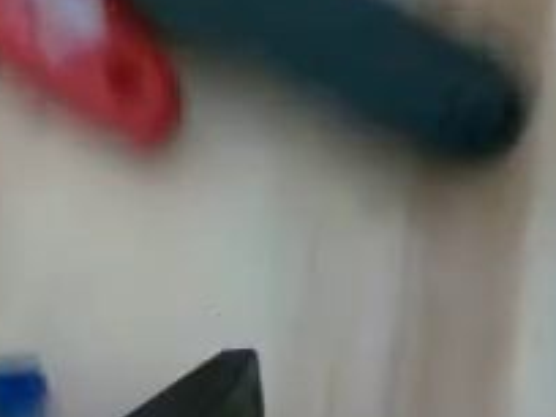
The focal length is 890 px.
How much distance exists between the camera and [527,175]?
17.8cm

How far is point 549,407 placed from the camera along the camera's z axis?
0.532ft

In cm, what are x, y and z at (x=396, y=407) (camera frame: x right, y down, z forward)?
(2.3, 3.8, 16.5)

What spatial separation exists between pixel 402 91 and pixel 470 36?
0.019 meters

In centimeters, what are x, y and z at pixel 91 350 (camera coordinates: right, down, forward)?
(-3.5, 2.7, 17.5)

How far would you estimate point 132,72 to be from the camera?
7.13 inches

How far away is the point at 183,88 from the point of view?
192 mm

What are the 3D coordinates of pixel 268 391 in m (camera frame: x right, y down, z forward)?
(-0.001, 0.035, 0.169)

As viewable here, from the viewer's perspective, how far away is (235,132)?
18.7 centimetres

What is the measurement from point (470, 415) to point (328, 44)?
7.6 cm

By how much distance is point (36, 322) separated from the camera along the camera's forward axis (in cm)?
17.7

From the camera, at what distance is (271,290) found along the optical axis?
17.5cm

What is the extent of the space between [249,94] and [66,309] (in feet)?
0.188

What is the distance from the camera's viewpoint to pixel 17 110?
0.193 meters

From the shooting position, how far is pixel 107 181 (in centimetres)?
18.6

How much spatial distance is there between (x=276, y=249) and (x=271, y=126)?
2.7cm

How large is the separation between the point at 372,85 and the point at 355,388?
0.058 meters

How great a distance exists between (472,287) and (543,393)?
2.5cm
